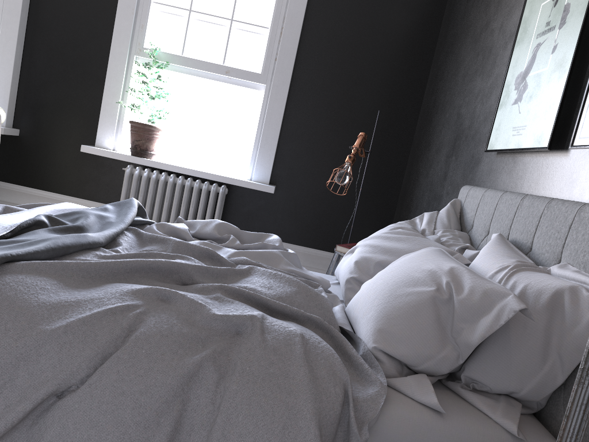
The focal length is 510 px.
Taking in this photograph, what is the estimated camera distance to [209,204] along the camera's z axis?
16.8ft

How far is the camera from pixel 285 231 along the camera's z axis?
5542 mm

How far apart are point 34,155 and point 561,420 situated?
5.44 meters

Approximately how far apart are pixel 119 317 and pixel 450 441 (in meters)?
1.05

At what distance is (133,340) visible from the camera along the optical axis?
4.87 ft

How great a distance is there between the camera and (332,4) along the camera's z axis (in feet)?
17.1

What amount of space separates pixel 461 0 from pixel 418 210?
6.43 feet

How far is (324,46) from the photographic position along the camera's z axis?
17.3 ft

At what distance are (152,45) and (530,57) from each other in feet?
11.8

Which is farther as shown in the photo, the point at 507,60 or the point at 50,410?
the point at 507,60

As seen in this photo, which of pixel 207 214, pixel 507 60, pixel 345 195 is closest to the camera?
pixel 507 60

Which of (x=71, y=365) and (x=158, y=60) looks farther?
(x=158, y=60)

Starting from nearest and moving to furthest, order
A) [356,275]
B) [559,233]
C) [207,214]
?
[559,233] → [356,275] → [207,214]

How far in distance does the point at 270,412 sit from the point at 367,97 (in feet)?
14.6

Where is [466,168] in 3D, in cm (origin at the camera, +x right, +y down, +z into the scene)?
(120, -44, 355)

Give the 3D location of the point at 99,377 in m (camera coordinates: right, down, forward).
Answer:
(-0.54, 0.40, 1.40)

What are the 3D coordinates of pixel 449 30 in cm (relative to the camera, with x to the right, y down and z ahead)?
(148, -191, 486)

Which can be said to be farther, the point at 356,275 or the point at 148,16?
the point at 148,16

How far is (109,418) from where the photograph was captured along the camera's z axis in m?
1.35

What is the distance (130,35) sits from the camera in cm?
512

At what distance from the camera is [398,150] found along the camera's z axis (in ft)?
17.8

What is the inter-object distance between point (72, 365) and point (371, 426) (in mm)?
855

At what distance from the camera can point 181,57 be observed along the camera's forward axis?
204 inches
